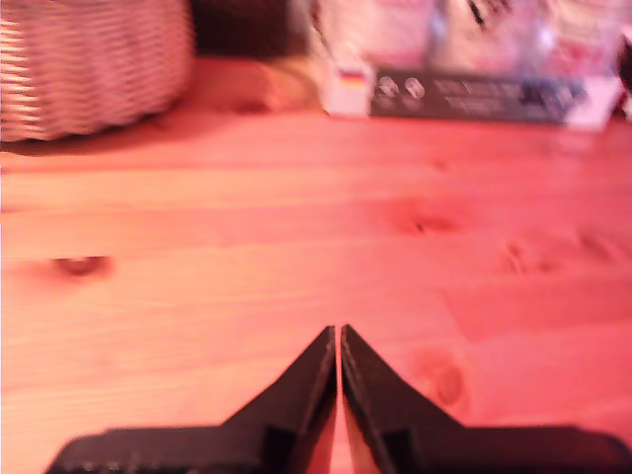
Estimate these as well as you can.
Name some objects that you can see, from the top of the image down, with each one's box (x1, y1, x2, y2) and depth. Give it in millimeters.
wicker basket: [0, 0, 193, 142], 323 mm
clear plastic-wrapped jar: [536, 0, 632, 76], 426 mm
clear plastic-wrapped jar: [433, 0, 538, 74], 416 mm
clear plastic-wrapped jar: [328, 0, 436, 67], 402 mm
black and white cardboard tray: [309, 25, 624, 130], 430 mm

